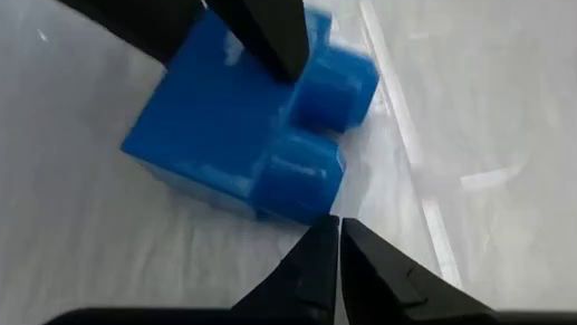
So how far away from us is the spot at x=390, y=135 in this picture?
~12.5 centimeters

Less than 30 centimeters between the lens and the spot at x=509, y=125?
Yes

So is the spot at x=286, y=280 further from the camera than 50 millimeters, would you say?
Yes

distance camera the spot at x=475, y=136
~12.0 centimeters

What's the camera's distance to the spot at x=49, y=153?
~14.3 centimeters

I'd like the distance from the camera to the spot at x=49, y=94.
~15.4 centimeters

